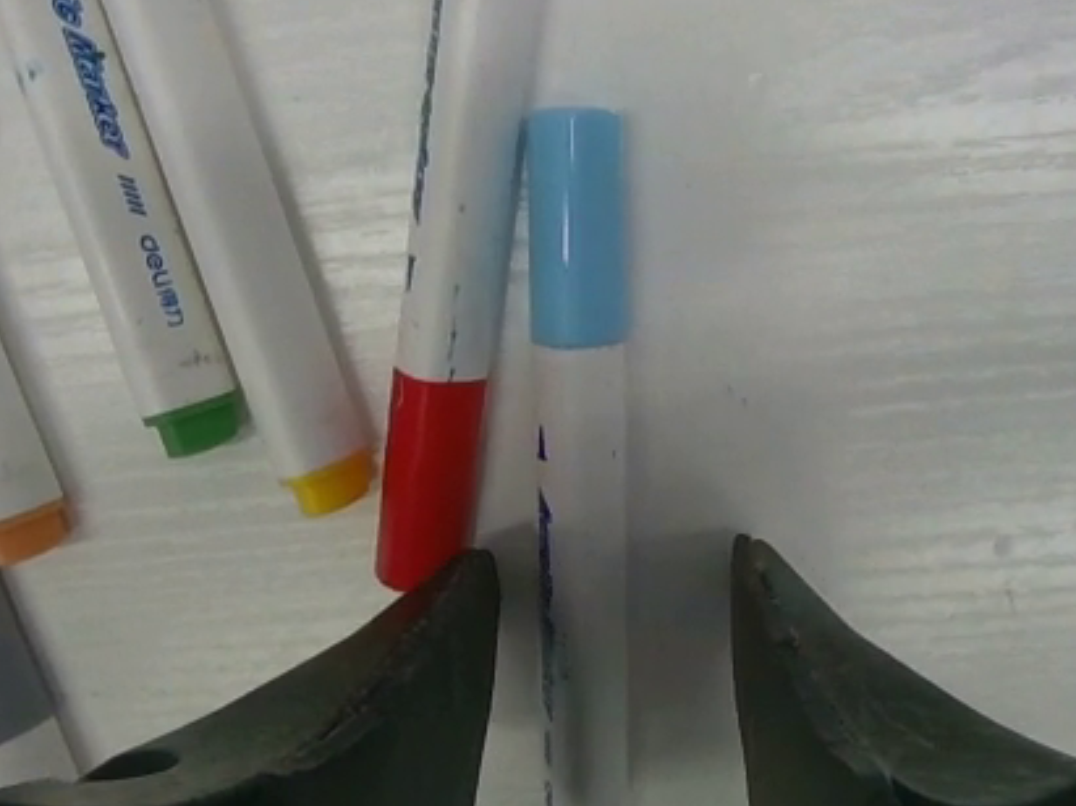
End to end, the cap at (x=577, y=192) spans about 3 centimeters.
